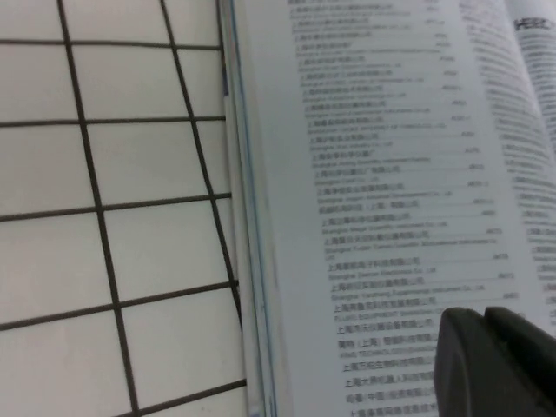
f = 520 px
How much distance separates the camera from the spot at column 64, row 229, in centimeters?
25.4 cm

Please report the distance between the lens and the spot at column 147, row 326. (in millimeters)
250 mm

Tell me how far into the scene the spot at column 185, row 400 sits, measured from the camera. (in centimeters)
24.3 cm

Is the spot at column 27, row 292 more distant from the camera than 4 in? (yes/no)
yes

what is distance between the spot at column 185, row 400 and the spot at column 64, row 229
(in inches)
3.9 in

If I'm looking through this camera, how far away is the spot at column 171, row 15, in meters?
0.334 m

